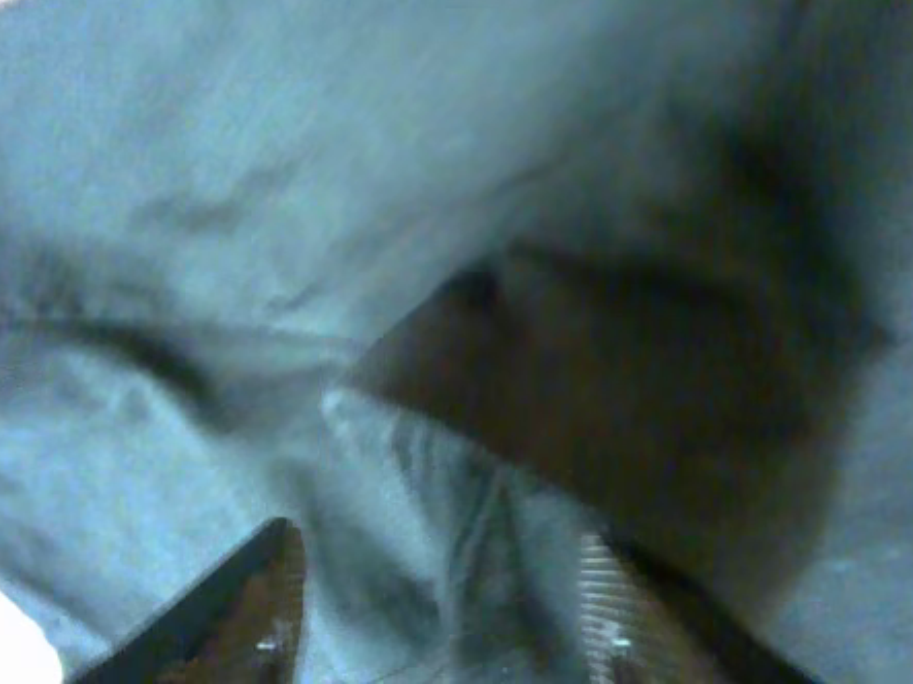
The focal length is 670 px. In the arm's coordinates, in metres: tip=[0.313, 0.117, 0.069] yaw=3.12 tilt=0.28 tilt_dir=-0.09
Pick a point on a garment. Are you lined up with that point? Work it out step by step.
Garment: pixel (186, 167)
Going straight down, the gripper lands at: (533, 333)
Offset right in the image ≈ -0.094 m
Offset up in the image ≈ 0.034 m
Image right, in the arm's axes = (cos(yaw), sin(yaw)) = (cos(3.12), sin(3.12)) = (-1.000, 0.022)
Image up, in the arm's axes = (-sin(yaw), cos(yaw)) = (-0.022, -1.000)
Move = offset right * image right + offset up * image up = -0.094 * (-1.000, 0.022) + 0.034 * (-0.022, -1.000) = (0.093, -0.036) m
Goal = tip + move = (0.313, 0.117) + (0.093, -0.036) = (0.406, 0.081) m
Length of the move = sqrt(0.093^2 + (-0.036)^2) = 0.100 m
Lined up (within 0.02 m)? 0.100 >= 0.02, so no
